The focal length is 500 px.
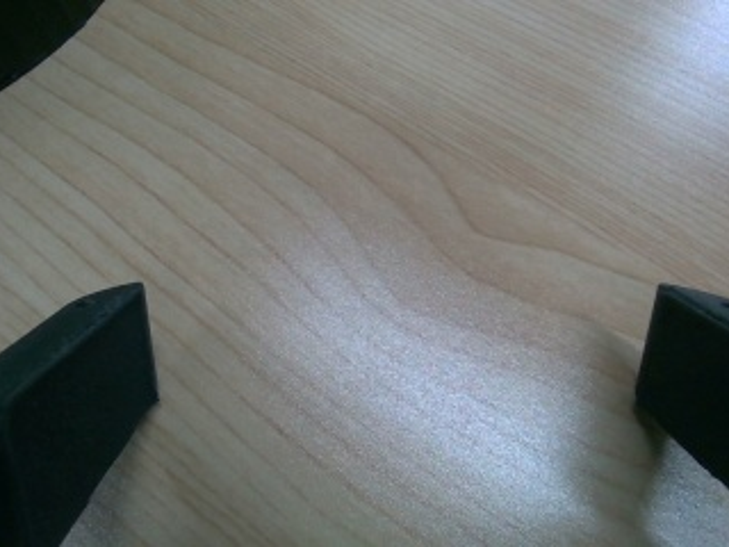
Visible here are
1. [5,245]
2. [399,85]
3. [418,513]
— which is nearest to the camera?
[418,513]

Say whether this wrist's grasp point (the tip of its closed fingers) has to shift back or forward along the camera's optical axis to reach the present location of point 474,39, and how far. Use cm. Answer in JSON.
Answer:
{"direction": "forward", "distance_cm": 2.9}

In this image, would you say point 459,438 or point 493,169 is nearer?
point 459,438

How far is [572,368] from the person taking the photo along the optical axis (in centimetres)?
10.2

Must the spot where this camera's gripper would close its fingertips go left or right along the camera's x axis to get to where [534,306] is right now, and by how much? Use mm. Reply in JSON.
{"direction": "right", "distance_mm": 31}

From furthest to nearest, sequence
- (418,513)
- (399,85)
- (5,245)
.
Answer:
1. (399,85)
2. (5,245)
3. (418,513)

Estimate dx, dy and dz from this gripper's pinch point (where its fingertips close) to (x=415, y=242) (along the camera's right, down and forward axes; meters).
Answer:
(0.006, -0.013, 0.001)

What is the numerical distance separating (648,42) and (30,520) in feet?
0.577

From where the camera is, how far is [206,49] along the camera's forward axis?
139 millimetres

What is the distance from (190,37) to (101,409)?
11.3cm

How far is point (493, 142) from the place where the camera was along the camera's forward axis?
12.6cm

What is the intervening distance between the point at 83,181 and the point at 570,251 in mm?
117

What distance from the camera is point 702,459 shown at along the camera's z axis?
0.075m

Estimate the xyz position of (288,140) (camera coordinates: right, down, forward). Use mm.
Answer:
(-19, -34, 125)

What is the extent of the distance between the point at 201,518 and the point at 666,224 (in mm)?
118

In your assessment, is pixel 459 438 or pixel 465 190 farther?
pixel 465 190

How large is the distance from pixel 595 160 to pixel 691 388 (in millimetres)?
67

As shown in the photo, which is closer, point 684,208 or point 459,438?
point 459,438

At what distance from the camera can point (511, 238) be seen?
0.376 ft

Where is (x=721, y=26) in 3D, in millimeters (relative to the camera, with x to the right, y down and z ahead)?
(103, -72, 146)

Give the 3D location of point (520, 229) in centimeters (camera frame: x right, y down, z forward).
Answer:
(3.6, -1.0, 11.6)

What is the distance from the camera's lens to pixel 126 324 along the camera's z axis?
0.076m

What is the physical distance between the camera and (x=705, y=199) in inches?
4.74

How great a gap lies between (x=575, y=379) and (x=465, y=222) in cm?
4.1

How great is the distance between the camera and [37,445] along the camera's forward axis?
0.057 meters

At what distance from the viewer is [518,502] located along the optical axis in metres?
0.091

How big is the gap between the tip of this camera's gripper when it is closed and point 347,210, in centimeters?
2.4
